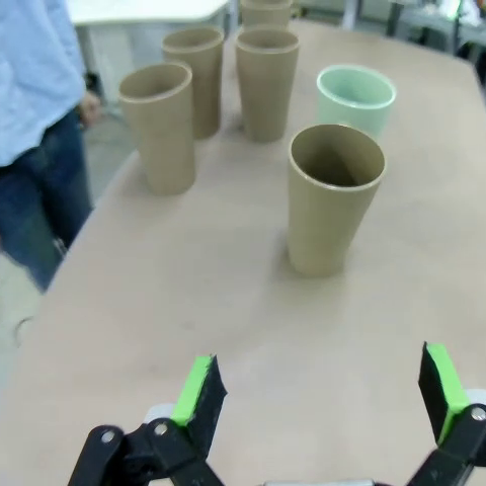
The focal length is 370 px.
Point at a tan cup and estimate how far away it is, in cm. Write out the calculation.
Location: (337, 164)
Edge pixels: (289, 200), (371, 201)
Size in the image = sqrt((371 - 289)**2 + (201 - 200)**2) = 82 px
True size ~ 7.4 cm
Depth = focal length * true size / size in the image = 370 * 7.4 / 82 = 33.4 cm
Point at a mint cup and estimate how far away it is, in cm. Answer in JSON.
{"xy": [361, 108], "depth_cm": 35.3}
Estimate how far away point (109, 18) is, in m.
0.915
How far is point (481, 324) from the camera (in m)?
0.401
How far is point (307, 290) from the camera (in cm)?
41.6
